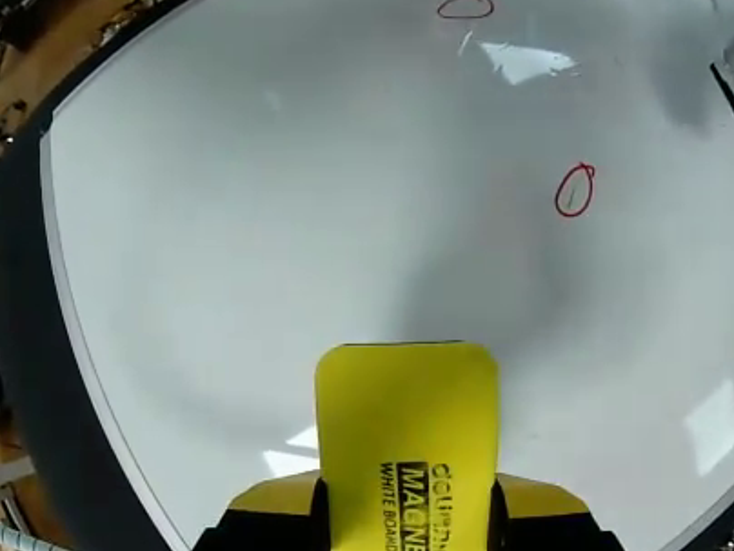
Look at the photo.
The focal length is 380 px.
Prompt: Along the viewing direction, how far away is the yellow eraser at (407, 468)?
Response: 86 millimeters

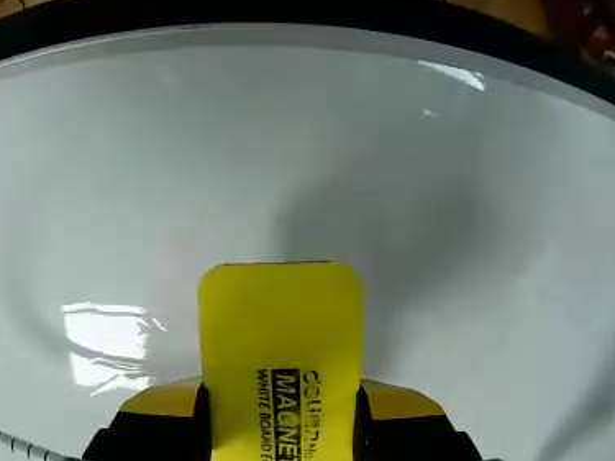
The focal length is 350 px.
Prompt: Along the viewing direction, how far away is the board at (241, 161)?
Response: 171 millimeters

